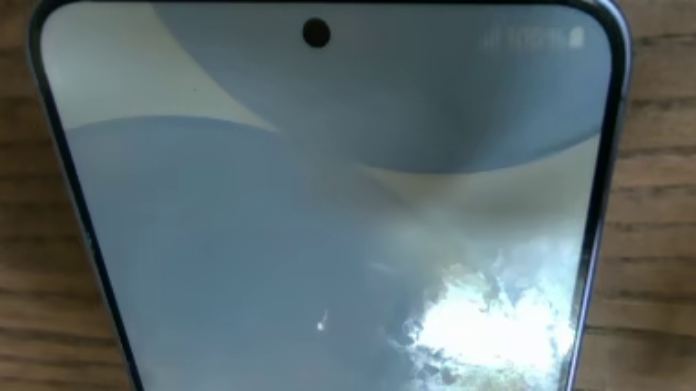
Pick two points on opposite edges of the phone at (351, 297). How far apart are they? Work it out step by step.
Real size ≈ 7.7 cm
Edge pixels: (105, 297), (590, 297)
Size in pixels = 590 − 105 = 485 px
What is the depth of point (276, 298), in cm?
9.2
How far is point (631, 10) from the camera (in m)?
0.077
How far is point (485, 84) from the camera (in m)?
0.073
